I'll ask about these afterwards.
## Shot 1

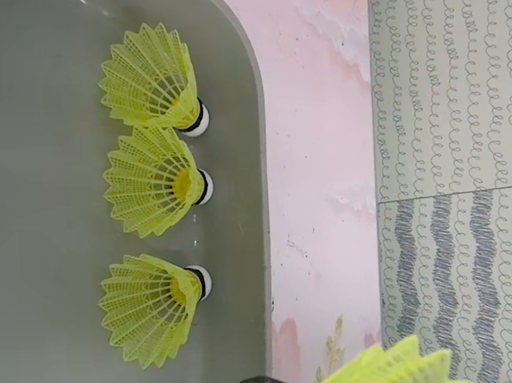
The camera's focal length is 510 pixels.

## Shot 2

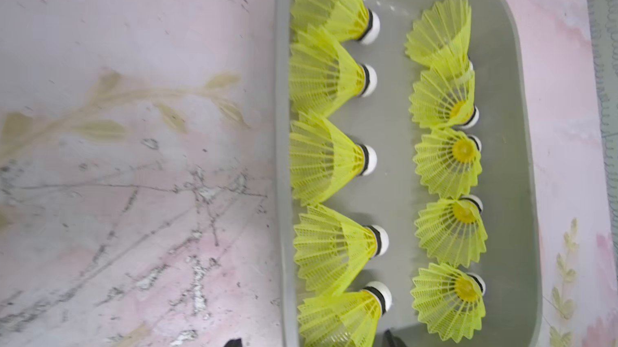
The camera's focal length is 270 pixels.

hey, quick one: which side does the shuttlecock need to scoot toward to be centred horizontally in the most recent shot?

left

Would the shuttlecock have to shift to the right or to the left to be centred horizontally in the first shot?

right

